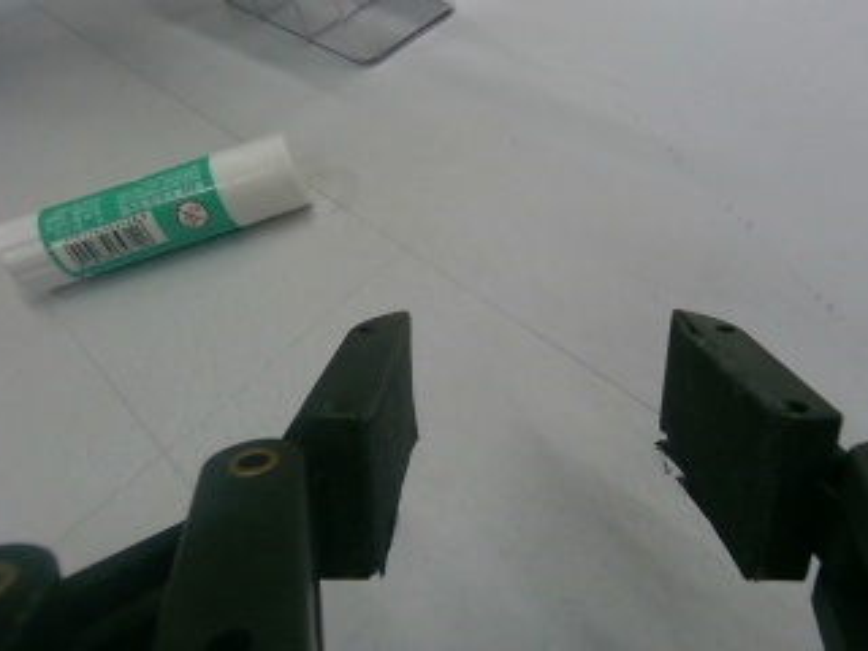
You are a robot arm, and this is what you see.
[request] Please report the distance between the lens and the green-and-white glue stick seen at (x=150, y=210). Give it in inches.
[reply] 7.4
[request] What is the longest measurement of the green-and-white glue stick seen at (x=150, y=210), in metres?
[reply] 0.094
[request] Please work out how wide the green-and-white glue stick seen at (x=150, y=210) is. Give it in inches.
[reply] 1.0
